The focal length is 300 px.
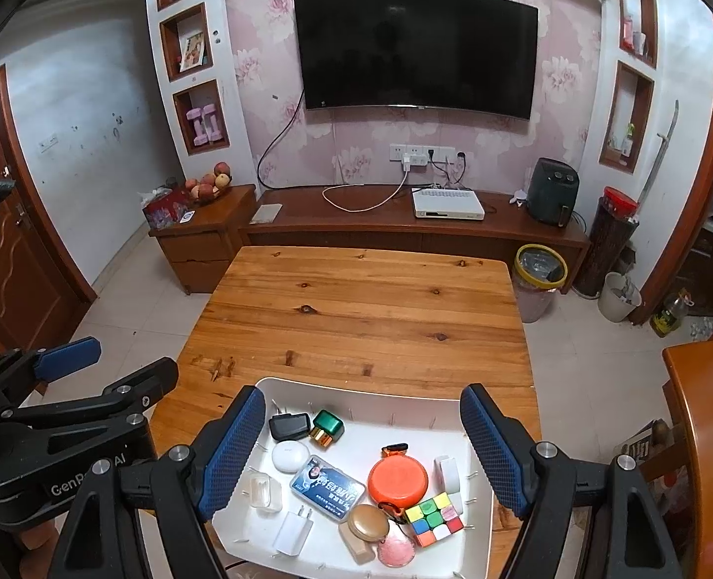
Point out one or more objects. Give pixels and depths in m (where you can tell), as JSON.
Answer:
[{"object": "wooden table", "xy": [359, 314], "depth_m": 0.562}, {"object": "orange round case", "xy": [397, 478], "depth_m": 0.315}, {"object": "white charger", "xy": [294, 534], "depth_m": 0.267}, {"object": "white tray", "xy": [478, 571]}, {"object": "black adapter", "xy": [289, 425], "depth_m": 0.390}, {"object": "colour cube", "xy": [434, 520], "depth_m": 0.263}]

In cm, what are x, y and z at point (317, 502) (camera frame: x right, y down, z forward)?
(-5.0, 25.9, 30.6)

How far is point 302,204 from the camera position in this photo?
1.482 metres

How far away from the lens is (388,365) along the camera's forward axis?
19.00 inches

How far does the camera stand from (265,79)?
3.874ft

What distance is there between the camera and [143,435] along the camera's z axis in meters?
0.078

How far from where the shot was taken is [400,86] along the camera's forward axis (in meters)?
1.129

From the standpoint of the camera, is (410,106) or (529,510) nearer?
(529,510)

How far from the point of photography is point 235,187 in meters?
1.480

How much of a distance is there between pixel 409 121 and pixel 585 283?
1262 millimetres

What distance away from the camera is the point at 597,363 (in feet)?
3.566

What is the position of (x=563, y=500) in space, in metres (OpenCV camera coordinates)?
(0.054, 0.054, 0.050)

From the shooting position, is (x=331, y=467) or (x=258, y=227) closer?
(x=331, y=467)

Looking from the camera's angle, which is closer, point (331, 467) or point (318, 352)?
point (331, 467)

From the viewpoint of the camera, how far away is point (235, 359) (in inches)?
19.79

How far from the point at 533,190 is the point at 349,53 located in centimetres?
106.6

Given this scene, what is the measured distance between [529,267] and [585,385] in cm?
60.2

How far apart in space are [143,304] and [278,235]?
1.037m
